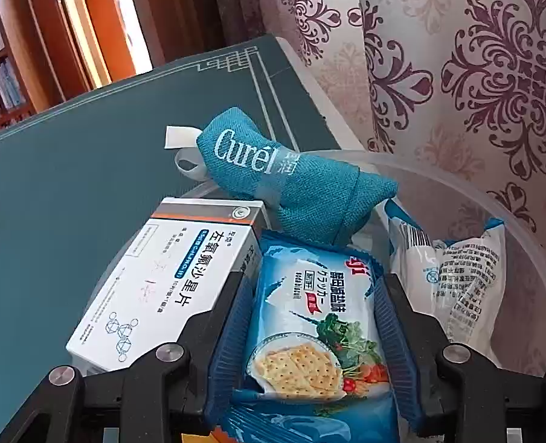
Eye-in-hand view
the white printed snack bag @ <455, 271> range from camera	0.135 m
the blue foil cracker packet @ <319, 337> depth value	0.105 m
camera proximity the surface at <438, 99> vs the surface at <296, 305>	the surface at <296, 305>
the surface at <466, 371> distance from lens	0.068 m
